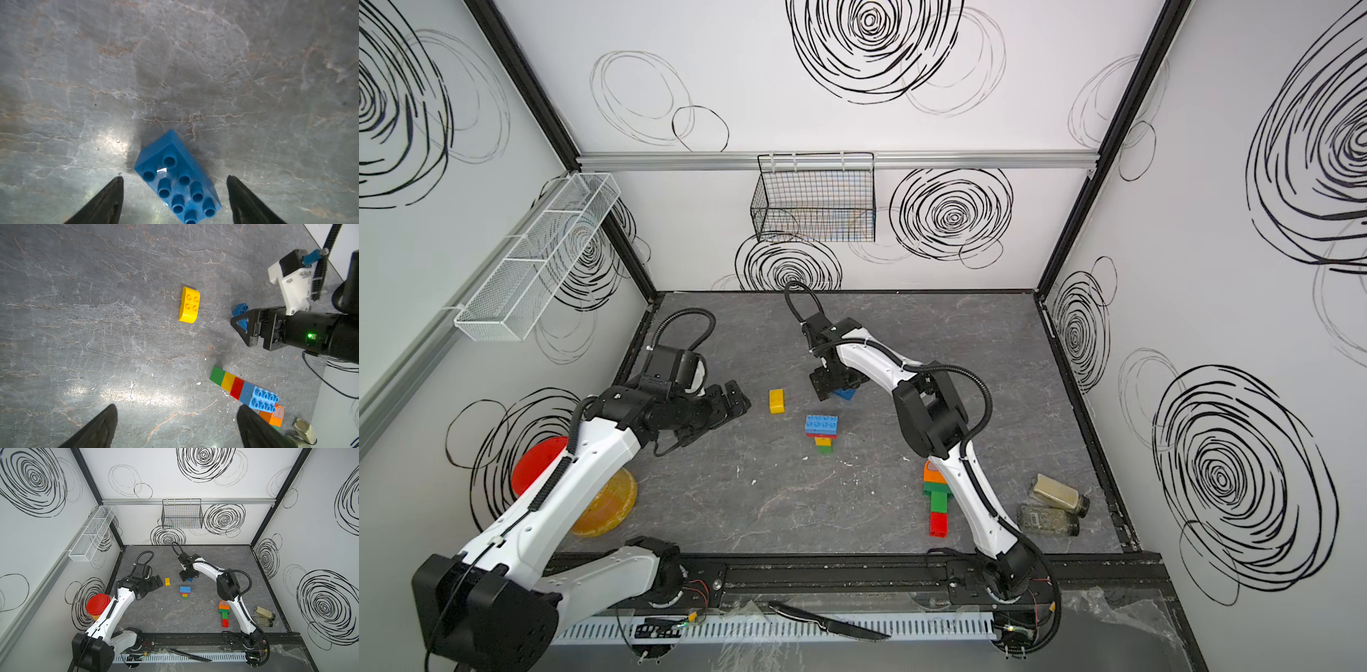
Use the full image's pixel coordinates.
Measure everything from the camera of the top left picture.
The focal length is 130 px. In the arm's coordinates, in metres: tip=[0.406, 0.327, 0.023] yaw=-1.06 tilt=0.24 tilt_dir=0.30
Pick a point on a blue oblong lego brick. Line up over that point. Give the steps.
Blue oblong lego brick: at (177, 182)
Where the gripper would land: (176, 183)
Offset right in the picture ≈ 0.001 m
Offset up in the picture ≈ 0.010 m
Picture right, in the arm's axes = (cos(yaw), sin(yaw)) = (cos(-1.06), sin(-1.06)) = (0.489, -0.872)
Picture up, in the arm's axes = (-sin(yaw), cos(yaw)) = (0.872, 0.489)
Move = offset right × picture right + offset up × picture up = 0.001 × (0.489, -0.872) + 0.010 × (0.872, 0.489) = (0.009, 0.004) m
Target = tip + move = (0.406, 0.327) + (0.009, 0.004) = (0.415, 0.331) m
Length of the move = √(0.009² + 0.004²) = 0.010 m
Lined up to begin with (within 0.02 m)? 0.010 < 0.02, so yes
